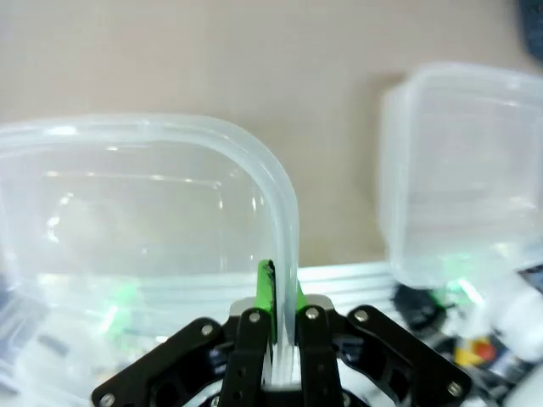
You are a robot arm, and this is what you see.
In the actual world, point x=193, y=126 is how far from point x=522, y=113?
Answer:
About 418 millimetres.
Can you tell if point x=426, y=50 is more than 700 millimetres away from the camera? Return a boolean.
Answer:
False
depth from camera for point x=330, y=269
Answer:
About 367 millimetres.
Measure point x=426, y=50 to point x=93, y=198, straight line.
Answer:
About 399 millimetres.
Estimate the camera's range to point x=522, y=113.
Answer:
About 302 millimetres.
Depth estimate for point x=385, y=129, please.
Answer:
About 310 millimetres.
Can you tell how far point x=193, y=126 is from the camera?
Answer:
About 294 millimetres.
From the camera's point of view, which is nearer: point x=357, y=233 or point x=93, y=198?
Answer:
Point x=93, y=198.
